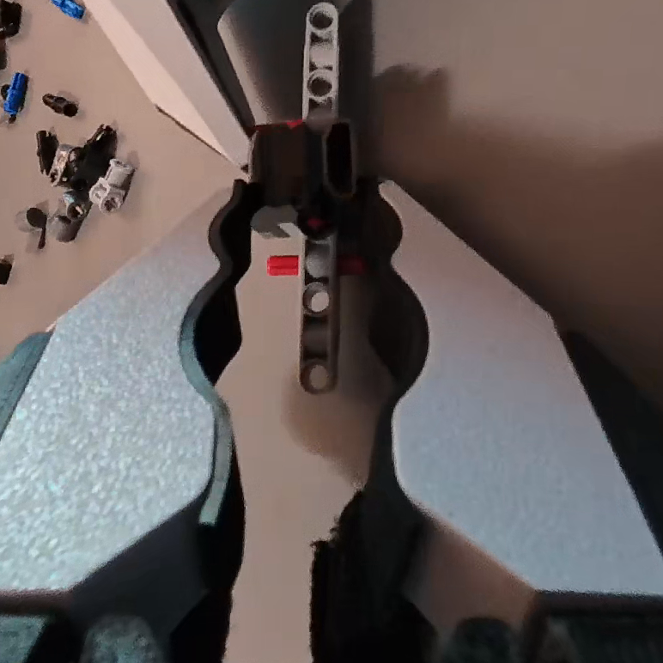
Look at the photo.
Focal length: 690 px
Does the small beam assembly at (318, 242) fall at a range of less than 60 millimetres from the camera?
No

what is distance between the point at (109, 589) and the small beam assembly at (318, 242)
They're about 89 millimetres apart.

Which is the more distant of the point at (433, 43) and the point at (109, 589)?
The point at (433, 43) lies farther out.

Find the real distance, not the image one, between the point at (551, 185) and the point at (99, 617).
Roughly 105 millimetres in a straight line.

Between the point at (156, 630) and the point at (551, 185), which is further from where the shot was taken?
the point at (551, 185)

If I'm looking through this camera, how far away is the point at (85, 482)?
It's 74 millimetres away.

in the picture how much farther away the point at (3, 370) is than the point at (99, 617)
22 millimetres farther.

